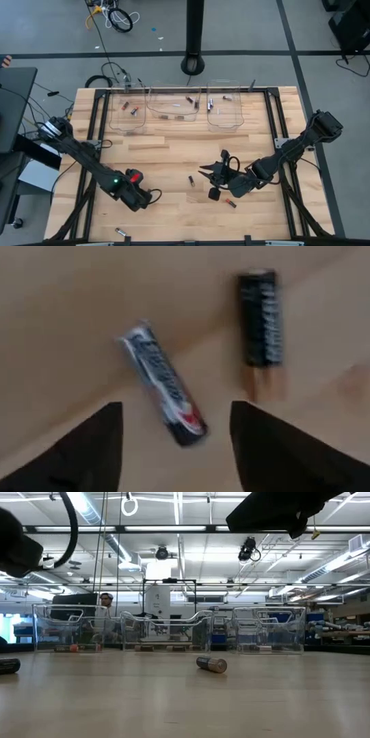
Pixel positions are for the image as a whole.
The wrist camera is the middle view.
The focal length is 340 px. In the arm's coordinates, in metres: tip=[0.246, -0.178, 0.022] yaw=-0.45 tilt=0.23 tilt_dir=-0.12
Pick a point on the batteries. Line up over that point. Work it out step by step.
Batteries: at (165, 385)
Spot straight below the gripper: (161, 399)
Offset right in the image ≈ 0.001 m
Offset up in the image ≈ 0.005 m
Image right, in the arm's axes = (cos(yaw), sin(yaw)) = (cos(-0.45), sin(-0.45)) = (0.900, -0.435)
Image up, in the arm's axes = (-sin(yaw), cos(yaw)) = (0.435, 0.900)
Move = offset right · image right + offset up · image up = 0.001 · (0.900, -0.435) + 0.005 · (0.435, 0.900) = (0.003, 0.004) m
Target = tip + move = (0.246, -0.178) + (0.003, 0.004) = (0.249, -0.174) m
Length of the move = √(0.003² + 0.004²) = 0.005 m
Lined up before moving (within 0.02 m)? 0.005 < 0.02, so yes
